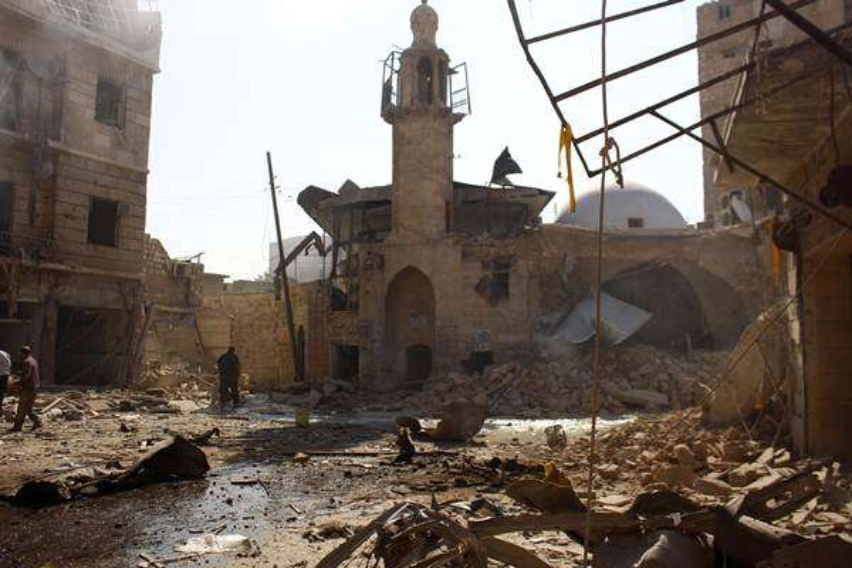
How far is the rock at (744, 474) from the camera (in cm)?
634.8
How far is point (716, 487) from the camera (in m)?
6.066
